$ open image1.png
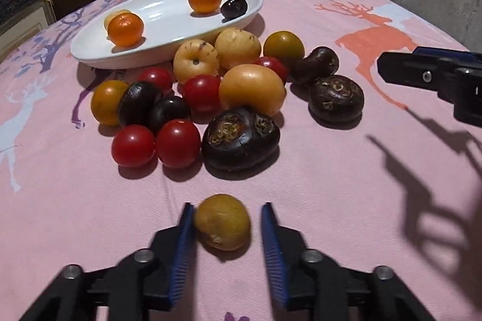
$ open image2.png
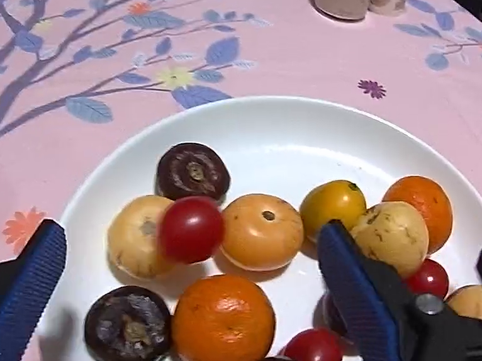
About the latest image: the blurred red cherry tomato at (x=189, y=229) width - 0.029 metres
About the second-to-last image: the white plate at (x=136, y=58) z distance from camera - 0.197 metres
